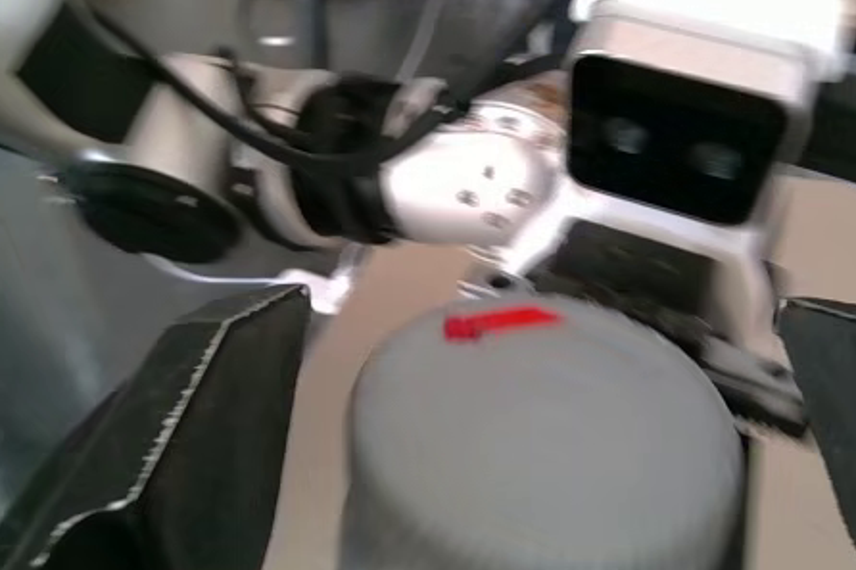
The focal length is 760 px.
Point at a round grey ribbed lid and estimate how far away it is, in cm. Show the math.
Position in the image: (547, 469)
Edges: (354, 401), (731, 518)
Apparent size = sqrt((731 - 354)^2 + (518 - 401)^2) = 395 px
Real size: about 4.4 cm
Depth = focal length * real size / apparent size = 760 * 4.4 / 395 = 8.5 cm
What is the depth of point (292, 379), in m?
0.092
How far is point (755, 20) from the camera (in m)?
0.126
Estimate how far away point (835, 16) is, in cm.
12.4
